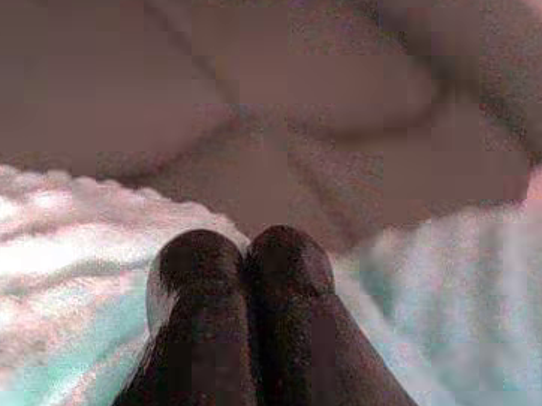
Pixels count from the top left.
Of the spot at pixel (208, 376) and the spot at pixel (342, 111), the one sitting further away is the spot at pixel (342, 111).
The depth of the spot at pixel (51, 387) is 12.1 cm.
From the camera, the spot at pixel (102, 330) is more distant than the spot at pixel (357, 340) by 4.8 cm.
